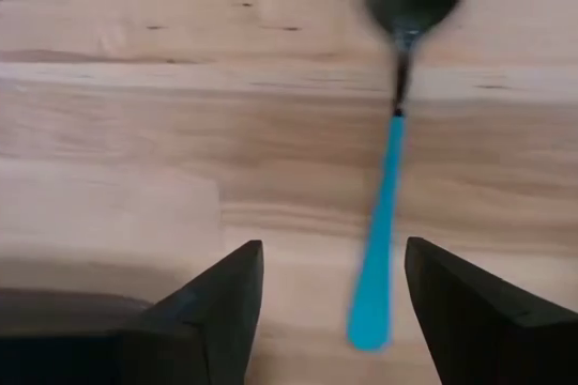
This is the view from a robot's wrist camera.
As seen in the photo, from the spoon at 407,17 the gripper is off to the left.
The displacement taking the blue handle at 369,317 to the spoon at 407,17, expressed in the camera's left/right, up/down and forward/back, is 6 mm right, 122 mm up and 38 mm back.
